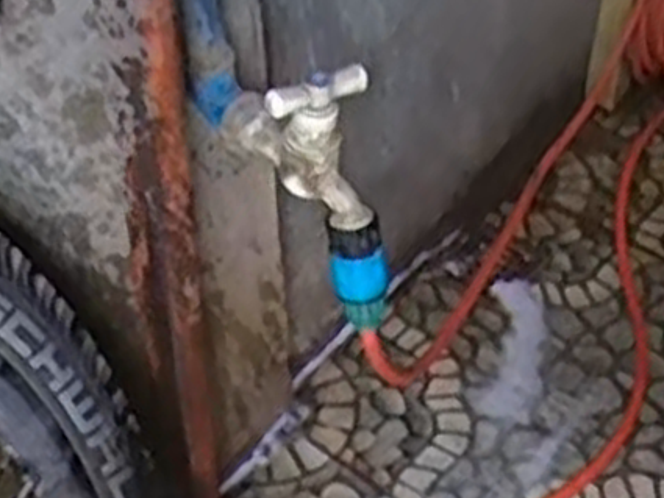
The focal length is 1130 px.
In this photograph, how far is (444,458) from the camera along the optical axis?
99.7 cm

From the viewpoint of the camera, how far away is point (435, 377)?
41.58 inches

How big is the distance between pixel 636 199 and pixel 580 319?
192 mm

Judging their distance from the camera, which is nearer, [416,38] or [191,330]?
[191,330]

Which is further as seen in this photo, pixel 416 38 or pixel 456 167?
pixel 456 167

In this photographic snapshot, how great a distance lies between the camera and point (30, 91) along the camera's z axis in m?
0.596

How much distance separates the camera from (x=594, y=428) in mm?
1013

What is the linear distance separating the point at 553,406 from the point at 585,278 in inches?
6.25

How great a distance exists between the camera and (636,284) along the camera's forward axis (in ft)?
3.733

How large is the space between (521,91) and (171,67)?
698 millimetres

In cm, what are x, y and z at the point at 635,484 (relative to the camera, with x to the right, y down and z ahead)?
(25.8, 20.1, 96.3)

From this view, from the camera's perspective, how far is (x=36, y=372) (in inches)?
23.15

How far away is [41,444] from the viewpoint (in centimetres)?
60.6

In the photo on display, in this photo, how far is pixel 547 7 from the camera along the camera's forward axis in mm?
1172

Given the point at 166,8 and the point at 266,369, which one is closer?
the point at 166,8

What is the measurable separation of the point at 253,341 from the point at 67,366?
12.20 inches

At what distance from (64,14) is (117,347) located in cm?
24.4

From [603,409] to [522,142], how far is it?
13.25 inches

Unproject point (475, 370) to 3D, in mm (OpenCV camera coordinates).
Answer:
(135, 115, 1063)

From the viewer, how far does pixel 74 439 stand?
62.2 centimetres

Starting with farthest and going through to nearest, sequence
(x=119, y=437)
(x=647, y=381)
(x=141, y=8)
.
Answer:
1. (x=647, y=381)
2. (x=119, y=437)
3. (x=141, y=8)

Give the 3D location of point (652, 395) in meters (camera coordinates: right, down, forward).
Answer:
(0.293, 0.134, 1.038)

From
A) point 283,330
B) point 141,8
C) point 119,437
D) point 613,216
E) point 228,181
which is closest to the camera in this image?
point 141,8
